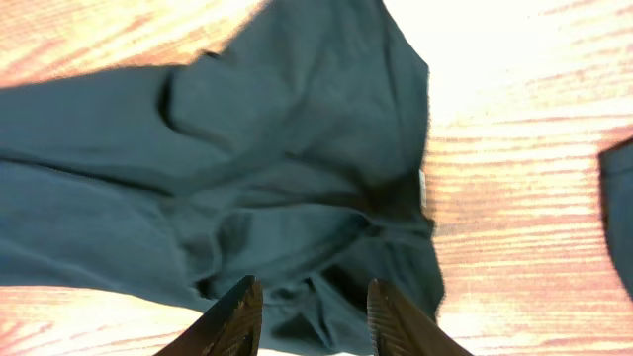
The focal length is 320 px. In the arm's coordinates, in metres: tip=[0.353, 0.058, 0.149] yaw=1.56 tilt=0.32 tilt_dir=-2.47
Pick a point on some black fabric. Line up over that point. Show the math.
Black fabric: at (208, 172)
Going straight down, the gripper lands at: (356, 184)
Offset right in the picture ≈ -0.128 m
Offset up in the picture ≈ 0.005 m
Picture right, in the arm's axes = (cos(yaw), sin(yaw)) = (cos(1.56), sin(1.56)) = (0.011, 1.000)
Picture up, in the arm's axes = (-sin(yaw), cos(yaw)) = (-1.000, 0.011)
Move = offset right × picture right + offset up × picture up = -0.128 × (0.011, 1.000) + 0.005 × (-1.000, 0.011) = (-0.006, -0.128) m
Goal = tip + move = (0.353, 0.058) + (-0.006, -0.128) = (0.347, -0.070) m
Distance to move = √((-0.006)² + (-0.128)²) = 0.128 m
Lined up before the move (within 0.02 m)? 0.128 ≥ 0.02, so no
